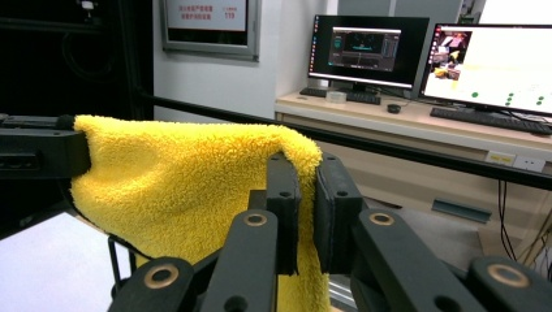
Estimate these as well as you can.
**Can you tell how far pixel (378, 52) is from the camera (m)?**
1.53m.

**Which one is deeper in the image, pixel (481, 170) or pixel (475, 230)?**
That's pixel (475, 230).

**Which is farther from the spot the photo was taken from, pixel (143, 87) or pixel (425, 220)?**
I think pixel (425, 220).

**Estimate how far from the lens pixel (175, 77) is. I need it in m.**
I'd estimate 1.67m.

**distance from camera to pixel (449, 20) (m)?**
About 1.49m from the camera.

